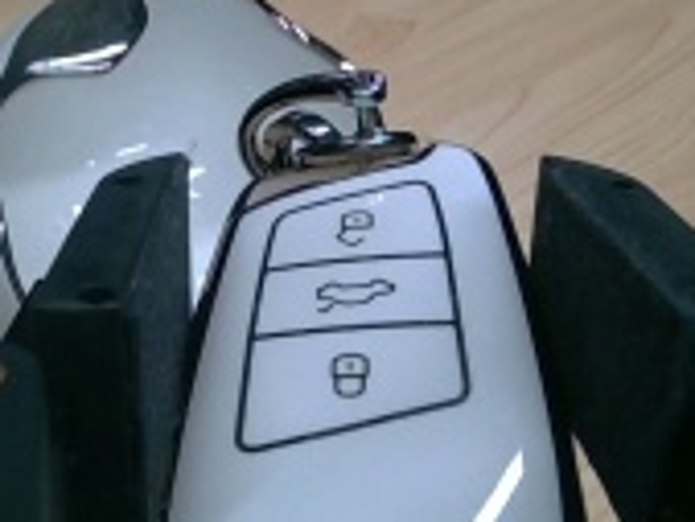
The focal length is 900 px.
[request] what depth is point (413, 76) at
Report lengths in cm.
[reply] Roughly 41.2 centimetres.
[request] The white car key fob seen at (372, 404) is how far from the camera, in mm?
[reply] Roughly 90 millimetres.
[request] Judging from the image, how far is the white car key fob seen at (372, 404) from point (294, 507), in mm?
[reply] About 13 millimetres, straight-line.
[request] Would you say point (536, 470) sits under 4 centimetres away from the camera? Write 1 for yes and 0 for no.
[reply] 0
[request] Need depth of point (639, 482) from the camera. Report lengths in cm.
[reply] 8.3 centimetres from the camera.
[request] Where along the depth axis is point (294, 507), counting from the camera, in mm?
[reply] 83 millimetres, roughly.
